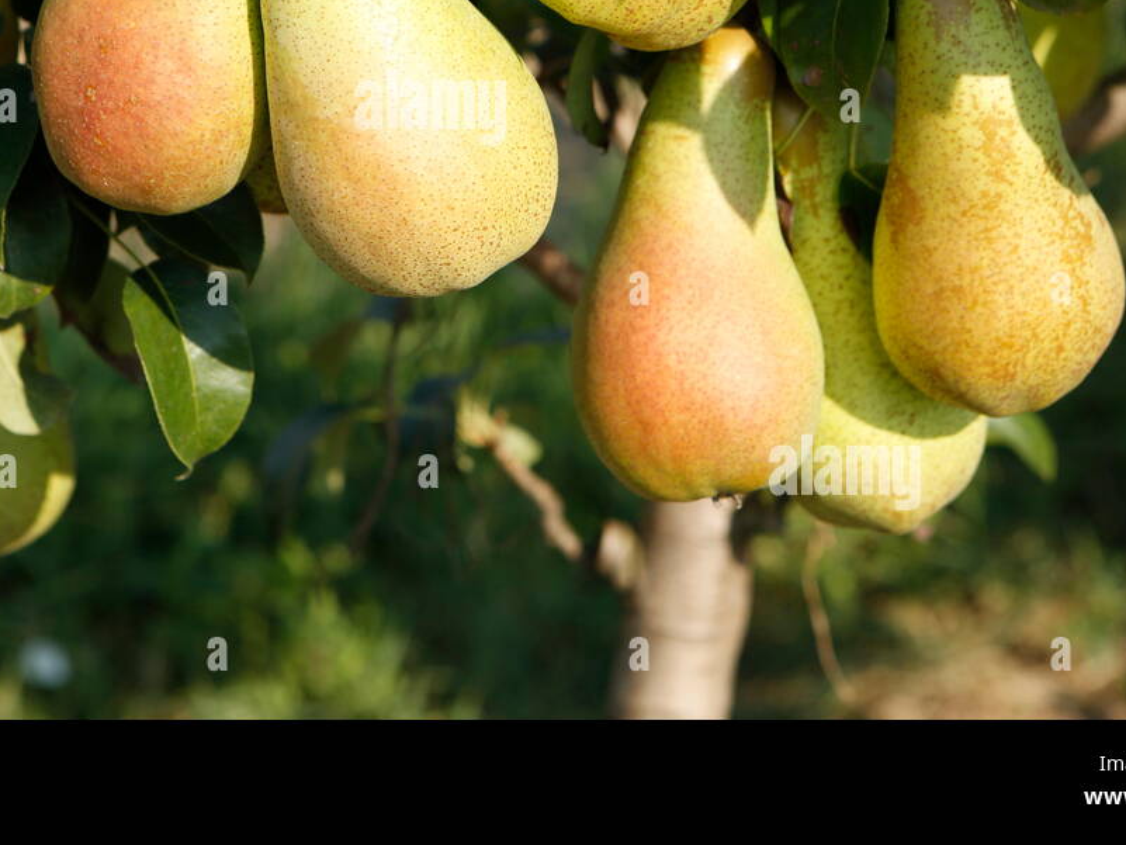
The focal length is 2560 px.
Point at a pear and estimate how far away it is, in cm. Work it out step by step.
Position in the image: (697, 291)
Endpoints: (686, 497), (712, 35)
Span in the image = sqrt((712 - 686)**2 + (497 - 35)**2) = 463 px
Real span ~ 13.2 cm
Distance = focal length * real span / span in the image = 2560 * 13.2 / 463 = 73.0 cm
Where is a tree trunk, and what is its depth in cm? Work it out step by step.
Position in the image: (685, 617)
Endpoints: (667, 717), (704, 499)
Span in the image = sqrt((704 - 667)**2 + (717 - 499)**2) = 221 px
Real span ~ 8.8 cm
Distance = focal length * real span / span in the image = 2560 * 8.8 / 221 = 101.9 cm
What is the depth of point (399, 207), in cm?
65.8
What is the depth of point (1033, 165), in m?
0.72
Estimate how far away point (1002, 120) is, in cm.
71.9
